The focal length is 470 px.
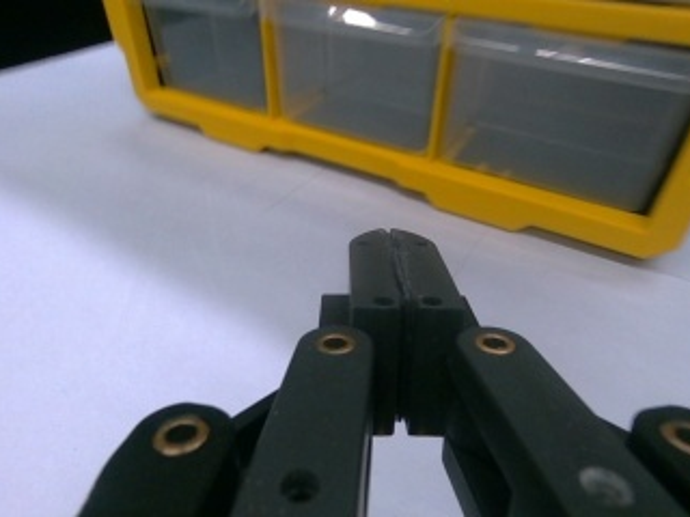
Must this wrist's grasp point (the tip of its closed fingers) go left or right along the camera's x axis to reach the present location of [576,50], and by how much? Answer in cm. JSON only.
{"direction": "right", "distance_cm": 9.4}

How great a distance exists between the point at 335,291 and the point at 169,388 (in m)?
0.087

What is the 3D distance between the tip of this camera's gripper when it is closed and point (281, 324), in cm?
11.1

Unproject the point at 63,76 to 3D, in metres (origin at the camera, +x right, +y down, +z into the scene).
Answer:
(-0.284, -0.184, 0.473)

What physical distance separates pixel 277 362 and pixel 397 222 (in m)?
0.120

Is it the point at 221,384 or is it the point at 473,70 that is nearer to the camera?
the point at 221,384

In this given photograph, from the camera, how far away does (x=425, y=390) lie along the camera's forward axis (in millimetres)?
84

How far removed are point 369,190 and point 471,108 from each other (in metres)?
0.083

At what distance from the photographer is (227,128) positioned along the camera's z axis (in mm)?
347

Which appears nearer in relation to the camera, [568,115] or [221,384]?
[221,384]

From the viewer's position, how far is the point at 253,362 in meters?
0.196

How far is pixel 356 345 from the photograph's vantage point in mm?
74

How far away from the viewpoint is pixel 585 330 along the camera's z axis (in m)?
0.210

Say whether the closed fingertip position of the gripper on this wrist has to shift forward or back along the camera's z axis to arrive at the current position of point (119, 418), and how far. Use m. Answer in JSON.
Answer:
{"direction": "forward", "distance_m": 0.063}

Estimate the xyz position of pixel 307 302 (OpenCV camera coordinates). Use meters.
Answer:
(-0.018, 0.021, 0.225)

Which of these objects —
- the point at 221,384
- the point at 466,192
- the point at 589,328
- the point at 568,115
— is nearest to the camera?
the point at 221,384

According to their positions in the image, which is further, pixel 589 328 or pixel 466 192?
pixel 466 192

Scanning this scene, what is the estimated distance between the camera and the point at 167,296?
0.228 metres

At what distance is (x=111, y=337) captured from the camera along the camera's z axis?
0.207m

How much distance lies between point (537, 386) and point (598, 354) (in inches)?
6.31

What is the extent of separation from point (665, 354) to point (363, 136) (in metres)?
0.202

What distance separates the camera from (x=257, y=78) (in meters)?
0.322

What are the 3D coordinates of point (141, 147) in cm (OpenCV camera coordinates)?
(-15.3, -8.3, 35.2)

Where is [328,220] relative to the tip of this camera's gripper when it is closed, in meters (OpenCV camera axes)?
(-0.020, -0.029, 0.166)

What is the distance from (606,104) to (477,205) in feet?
0.270

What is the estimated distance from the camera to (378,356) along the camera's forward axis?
0.084 meters

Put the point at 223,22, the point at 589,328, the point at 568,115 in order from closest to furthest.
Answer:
1. the point at 589,328
2. the point at 568,115
3. the point at 223,22
